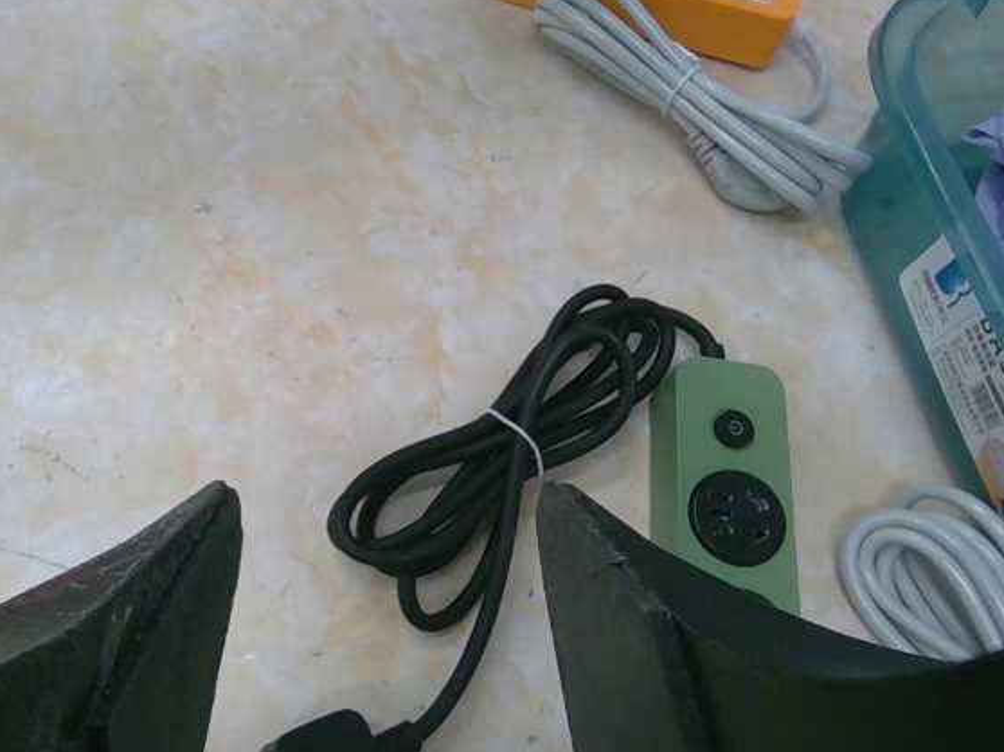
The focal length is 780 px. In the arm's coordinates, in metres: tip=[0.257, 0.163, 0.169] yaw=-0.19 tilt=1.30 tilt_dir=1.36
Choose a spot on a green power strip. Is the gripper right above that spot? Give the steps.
Green power strip: at (724, 499)
Where the gripper would land: (360, 626)
Error right in the picture ≈ 0.134 m
Error up in the picture ≈ 0.043 m
Picture right, in the arm's axes = (cos(yaw), sin(yaw)) = (cos(-0.19), sin(-0.19)) = (0.982, -0.189)
Picture up, in the arm's axes = (-sin(yaw), cos(yaw)) = (0.189, 0.982)
Move = error right · picture right + error up · picture up = 0.134 · (0.982, -0.189) + 0.043 · (0.189, 0.982) = (0.140, 0.017) m
Goal = tip + move = (0.257, 0.163) + (0.140, 0.017) = (0.397, 0.180) m
Distance to move = √(0.140² + 0.017²) = 0.141 m
Lined up (within 0.02 m)? 0.141 ≥ 0.02, so no
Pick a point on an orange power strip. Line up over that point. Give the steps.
Orange power strip: at (724, 4)
Where the gripper would land: (360, 626)
Error right in the picture ≈ 0.174 m
Error up in the picture ≈ 0.301 m
Picture right, in the arm's axes = (cos(yaw), sin(yaw)) = (cos(-0.19), sin(-0.19)) = (0.982, -0.189)
Picture up, in the arm's axes = (-sin(yaw), cos(yaw)) = (0.189, 0.982)
Move = error right · picture right + error up · picture up = 0.174 · (0.982, -0.189) + 0.301 · (0.189, 0.982) = (0.228, 0.263) m
Goal = tip + move = (0.257, 0.163) + (0.228, 0.263) = (0.485, 0.426) m
Distance to move = √(0.228² + 0.263²) = 0.348 m
Lined up to begin with (within 0.02 m)? 0.348 ≥ 0.02, so no
